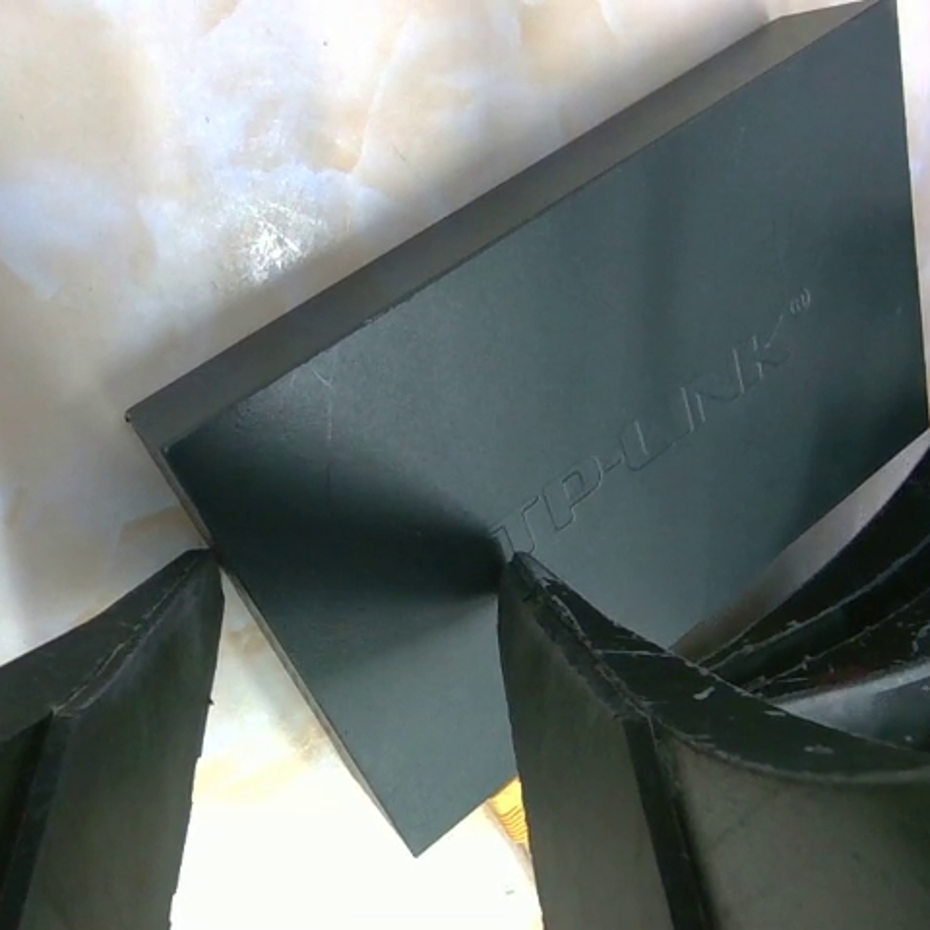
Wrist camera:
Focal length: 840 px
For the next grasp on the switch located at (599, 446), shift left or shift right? Right.
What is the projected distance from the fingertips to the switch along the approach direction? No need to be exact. Approx. 0.02 meters.
